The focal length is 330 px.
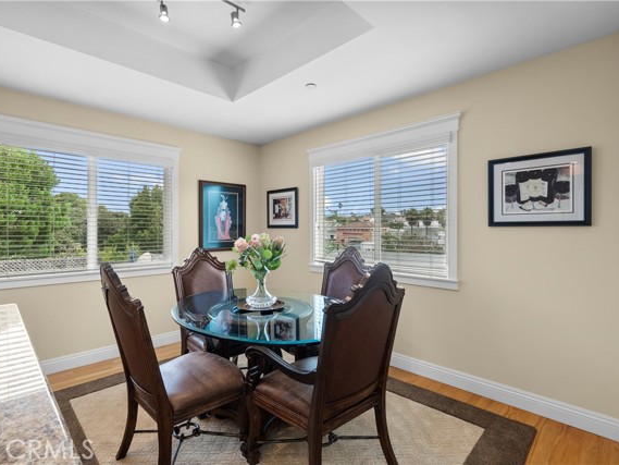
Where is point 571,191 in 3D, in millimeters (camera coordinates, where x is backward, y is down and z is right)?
(-2288, -277, 1751)

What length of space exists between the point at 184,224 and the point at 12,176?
161 cm

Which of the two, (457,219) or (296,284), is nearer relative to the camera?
(457,219)

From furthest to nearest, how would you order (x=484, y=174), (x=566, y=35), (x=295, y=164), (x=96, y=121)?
(x=295, y=164)
(x=96, y=121)
(x=484, y=174)
(x=566, y=35)

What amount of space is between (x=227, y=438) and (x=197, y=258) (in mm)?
1474

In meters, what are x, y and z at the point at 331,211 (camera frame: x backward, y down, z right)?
(-3.91, -0.24, 0.25)

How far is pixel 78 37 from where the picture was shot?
2196 millimetres

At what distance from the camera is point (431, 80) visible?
273cm

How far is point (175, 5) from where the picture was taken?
87.1 inches

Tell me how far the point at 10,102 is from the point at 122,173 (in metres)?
1.03

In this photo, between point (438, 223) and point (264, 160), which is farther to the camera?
point (264, 160)

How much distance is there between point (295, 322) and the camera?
2102mm

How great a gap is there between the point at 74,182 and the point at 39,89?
819 millimetres

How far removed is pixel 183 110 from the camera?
328 cm

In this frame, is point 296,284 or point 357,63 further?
point 296,284

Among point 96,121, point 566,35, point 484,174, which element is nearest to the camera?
point 566,35

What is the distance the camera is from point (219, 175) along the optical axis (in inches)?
168

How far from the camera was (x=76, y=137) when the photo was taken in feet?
10.2

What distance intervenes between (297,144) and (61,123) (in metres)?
2.45

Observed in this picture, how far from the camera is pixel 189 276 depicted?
2.89 metres

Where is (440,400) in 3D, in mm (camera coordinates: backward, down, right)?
(-2631, 1305, 1014)

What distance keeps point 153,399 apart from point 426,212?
2.52 metres

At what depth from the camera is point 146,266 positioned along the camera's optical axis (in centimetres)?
363
